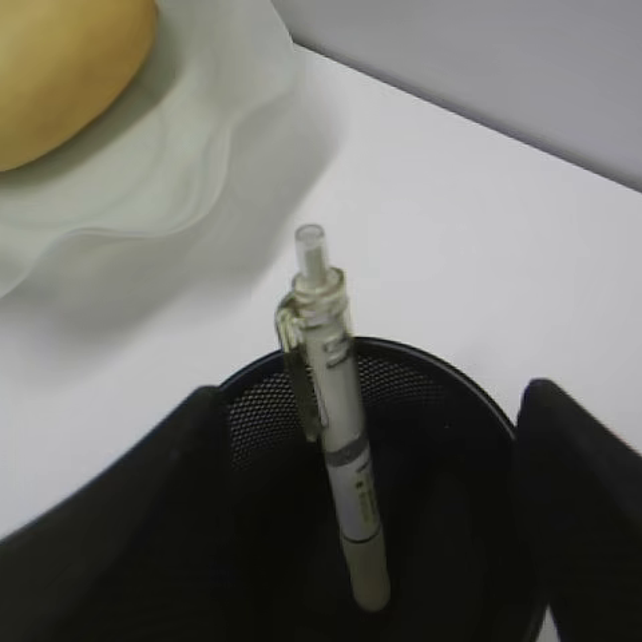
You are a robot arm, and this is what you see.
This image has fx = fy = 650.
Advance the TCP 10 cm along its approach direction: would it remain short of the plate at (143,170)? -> yes
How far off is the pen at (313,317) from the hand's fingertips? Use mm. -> approximately 24 mm
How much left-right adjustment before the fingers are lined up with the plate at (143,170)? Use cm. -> left 9.7 cm
